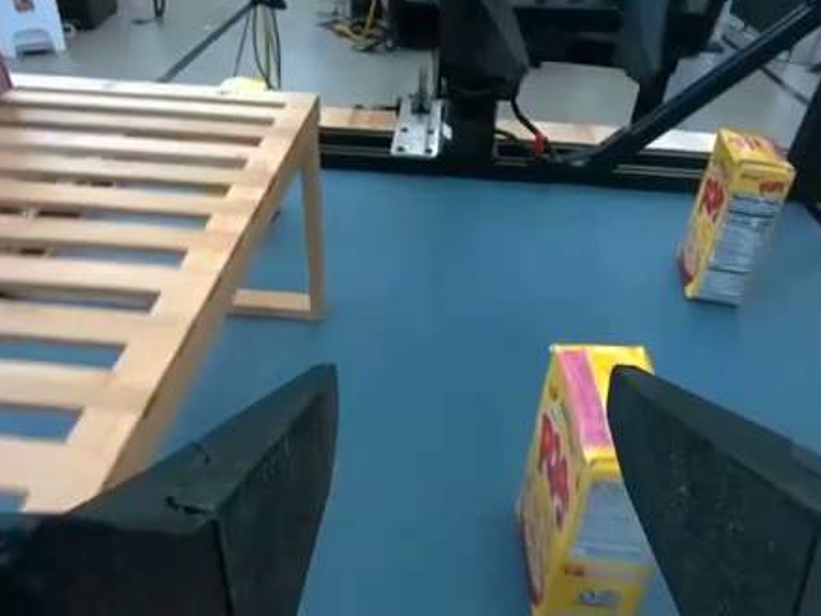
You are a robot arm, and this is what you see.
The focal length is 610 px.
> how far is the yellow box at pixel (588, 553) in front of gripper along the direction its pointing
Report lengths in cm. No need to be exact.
10
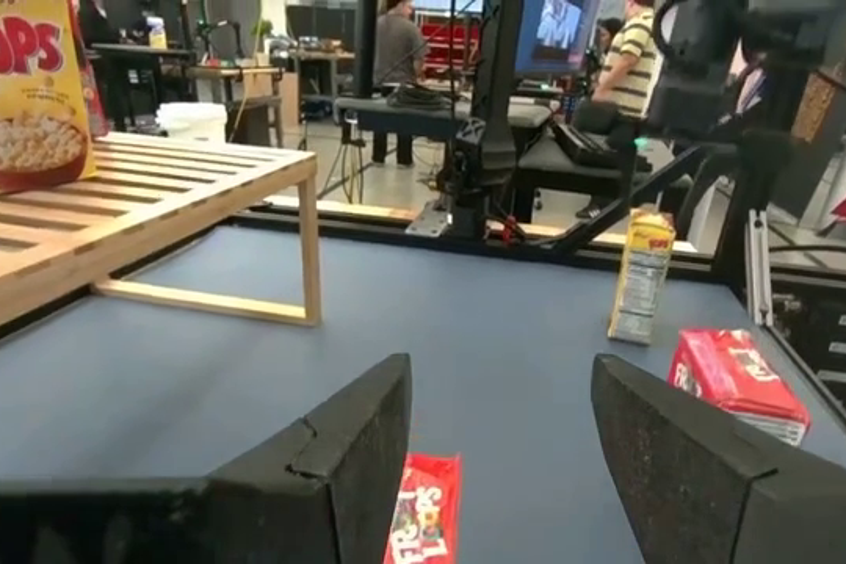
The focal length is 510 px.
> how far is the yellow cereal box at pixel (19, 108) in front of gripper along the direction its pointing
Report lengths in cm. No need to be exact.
19
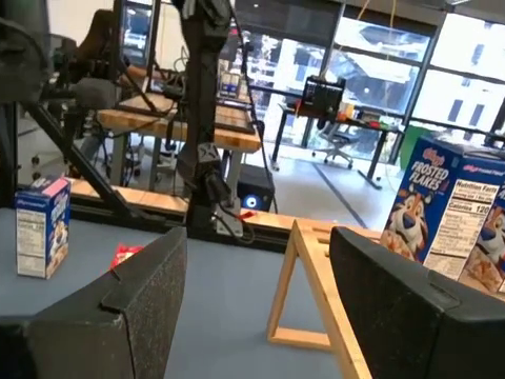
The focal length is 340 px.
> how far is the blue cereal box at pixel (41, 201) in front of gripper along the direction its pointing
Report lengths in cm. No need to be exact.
30
